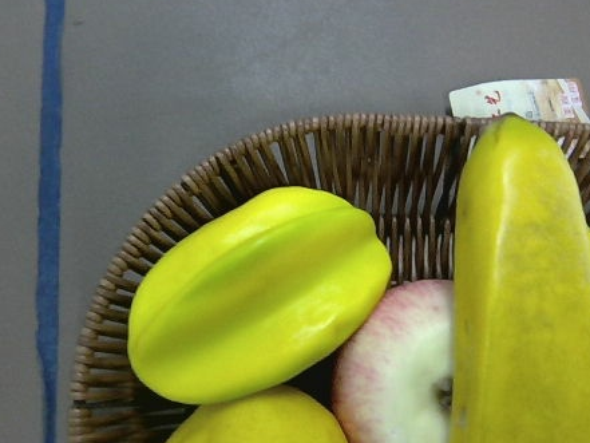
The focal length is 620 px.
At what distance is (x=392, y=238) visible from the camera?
28.3cm

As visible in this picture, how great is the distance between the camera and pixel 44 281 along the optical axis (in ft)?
0.91

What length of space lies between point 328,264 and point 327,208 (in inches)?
0.82

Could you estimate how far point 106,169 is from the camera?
289 mm

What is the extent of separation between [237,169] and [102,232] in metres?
0.08

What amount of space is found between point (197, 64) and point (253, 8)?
0.04 meters

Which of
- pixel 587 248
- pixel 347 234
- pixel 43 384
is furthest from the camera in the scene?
pixel 43 384

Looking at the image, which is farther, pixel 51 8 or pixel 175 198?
pixel 51 8

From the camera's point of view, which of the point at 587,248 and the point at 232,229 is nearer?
the point at 587,248

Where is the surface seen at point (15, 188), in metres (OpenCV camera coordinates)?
(-0.128, -0.015, 0.285)

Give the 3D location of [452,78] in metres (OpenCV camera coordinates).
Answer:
(0.079, -0.071, 0.310)

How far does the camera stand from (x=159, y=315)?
8.31 inches

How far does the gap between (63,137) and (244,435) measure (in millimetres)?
169

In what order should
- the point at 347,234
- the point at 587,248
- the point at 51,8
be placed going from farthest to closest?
the point at 51,8, the point at 347,234, the point at 587,248

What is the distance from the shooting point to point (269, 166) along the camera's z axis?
257mm

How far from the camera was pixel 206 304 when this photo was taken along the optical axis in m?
0.21

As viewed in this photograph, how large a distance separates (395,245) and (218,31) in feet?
0.45

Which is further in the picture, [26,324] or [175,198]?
[26,324]

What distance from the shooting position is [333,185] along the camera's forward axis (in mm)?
272

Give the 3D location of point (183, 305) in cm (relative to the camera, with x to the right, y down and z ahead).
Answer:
(-3.8, 2.9, 20.9)

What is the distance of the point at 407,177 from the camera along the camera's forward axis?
271 mm

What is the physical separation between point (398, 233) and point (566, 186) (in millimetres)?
98

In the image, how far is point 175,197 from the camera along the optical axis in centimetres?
24.4
